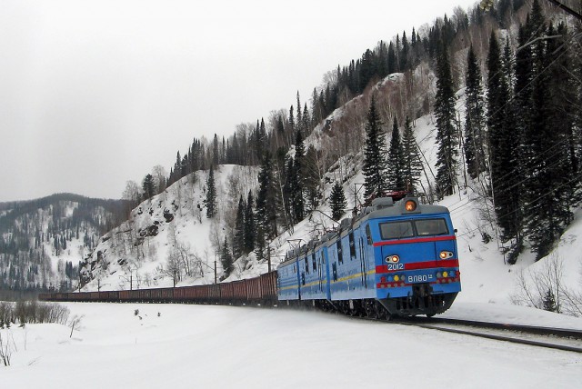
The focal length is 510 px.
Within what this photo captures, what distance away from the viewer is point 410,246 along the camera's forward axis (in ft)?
47.7

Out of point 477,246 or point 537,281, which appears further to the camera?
point 477,246

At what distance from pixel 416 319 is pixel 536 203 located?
85.1 ft

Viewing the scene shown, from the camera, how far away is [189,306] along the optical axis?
190ft

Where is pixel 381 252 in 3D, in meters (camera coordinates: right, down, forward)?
(2.58, 1.64, 14.42)

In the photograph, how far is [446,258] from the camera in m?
14.6

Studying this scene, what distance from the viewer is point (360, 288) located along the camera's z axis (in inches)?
632

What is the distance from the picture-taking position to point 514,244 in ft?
131

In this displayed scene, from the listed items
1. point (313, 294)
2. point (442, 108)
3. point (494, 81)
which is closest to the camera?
point (313, 294)

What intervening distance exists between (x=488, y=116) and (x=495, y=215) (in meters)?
11.4

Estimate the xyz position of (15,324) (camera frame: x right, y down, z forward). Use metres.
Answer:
(-15.90, 7.49, 29.28)

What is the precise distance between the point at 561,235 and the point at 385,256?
26168 millimetres

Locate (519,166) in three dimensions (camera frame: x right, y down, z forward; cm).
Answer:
(1817, -220, 4025)

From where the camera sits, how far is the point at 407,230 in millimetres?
14828

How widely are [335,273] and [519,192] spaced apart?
84.0 ft

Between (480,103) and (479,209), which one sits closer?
(479,209)

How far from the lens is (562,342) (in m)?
8.78

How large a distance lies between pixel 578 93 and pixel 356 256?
26.0m

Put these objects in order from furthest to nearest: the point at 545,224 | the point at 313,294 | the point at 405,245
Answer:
the point at 545,224 → the point at 313,294 → the point at 405,245

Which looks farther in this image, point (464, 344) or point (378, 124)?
point (378, 124)

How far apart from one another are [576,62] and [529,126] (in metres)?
8.10

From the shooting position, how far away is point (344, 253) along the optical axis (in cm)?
1836

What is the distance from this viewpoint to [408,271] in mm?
14297
